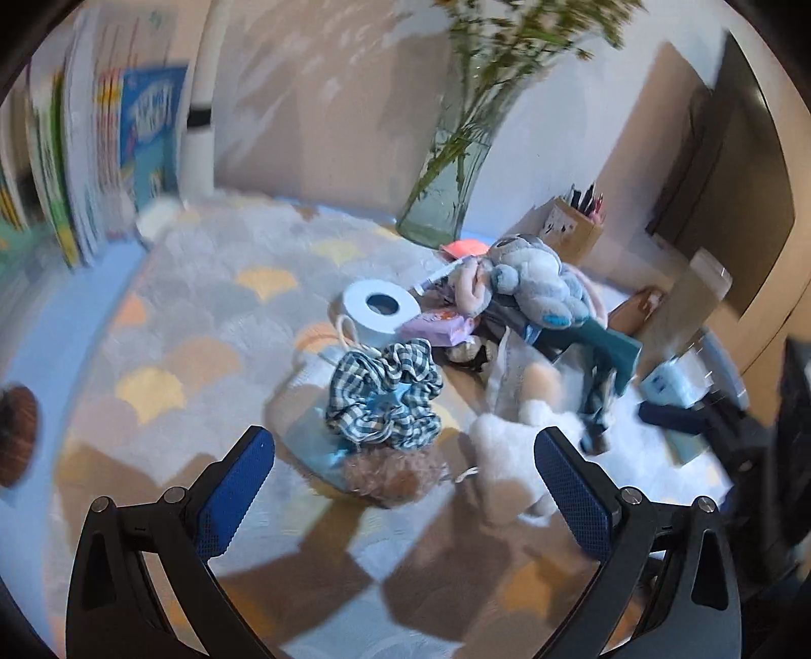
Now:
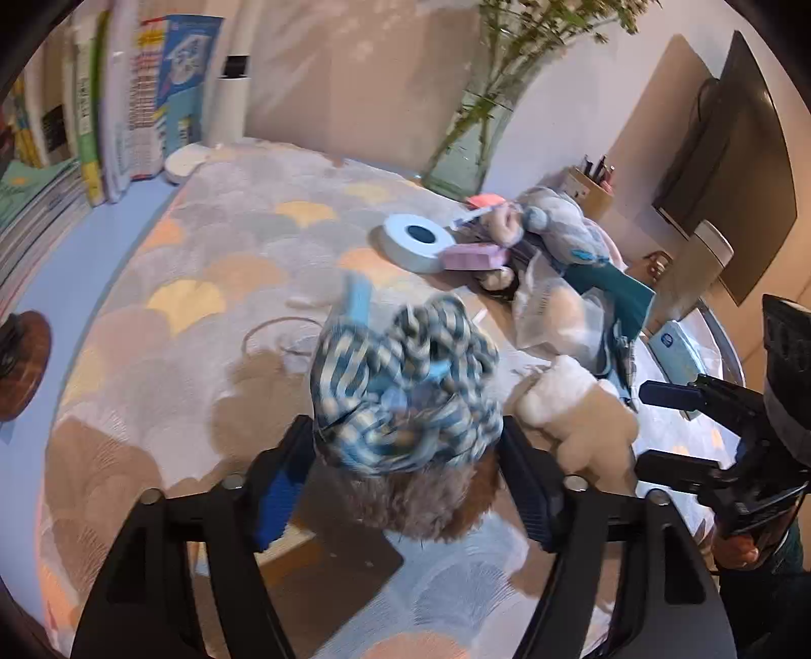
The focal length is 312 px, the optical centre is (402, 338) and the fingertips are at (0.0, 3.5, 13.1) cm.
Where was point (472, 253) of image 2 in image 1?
[431, 330]
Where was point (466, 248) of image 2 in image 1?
[427, 322]
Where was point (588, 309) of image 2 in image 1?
[563, 376]
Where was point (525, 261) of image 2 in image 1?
[500, 323]
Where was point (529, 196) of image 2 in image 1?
[500, 250]
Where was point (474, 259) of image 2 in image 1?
[433, 337]
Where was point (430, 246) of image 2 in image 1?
[390, 318]
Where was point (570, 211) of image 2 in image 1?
[545, 263]
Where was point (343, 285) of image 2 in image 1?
[298, 370]
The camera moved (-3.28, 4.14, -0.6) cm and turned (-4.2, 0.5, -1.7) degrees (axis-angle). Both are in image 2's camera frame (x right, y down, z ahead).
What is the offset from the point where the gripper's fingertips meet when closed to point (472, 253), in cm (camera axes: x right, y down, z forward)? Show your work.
Match in image 1: (431, 330)
Lens distortion: small
Corrected for the turn = (431, 330) rotated by (4.2, -0.5, 1.7) degrees = (429, 308)
Parallax in y = 308 - 253 = 55 px
Pixels from centre = 308 - 338 = -30 px
Depth = (focal length × move down - pixels from centre × move ahead) / parallax = (312 × 4.14 - (-30) × (-0.6)) / 55 = (1291.68 - 18) / 55 = 1273.68 / 55 = 23.2 cm
Right of the camera ≈ 5.4 cm
Down from the camera ≈ -6.6 cm
Offset = (right, down, depth) - fingertips = (5.4, -6.6, 23.2) - (0.0, 3.5, 13.1) = (5.4, -10.1, 10.1) cm
Between the fingers? no
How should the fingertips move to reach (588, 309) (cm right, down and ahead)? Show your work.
Match in image 1: (563, 376)
Lens distortion: too large to triangulate
Estimated depth ≈ 22.3 cm
Right of the camera ≈ 15.3 cm
Down from the camera ≈ -2.3 cm
Offset = (right, down, depth) - fingertips = (15.3, -2.3, 22.3) - (0.0, 3.5, 13.1) = (15.3, -5.8, 9.2) cm
Between the fingers? no
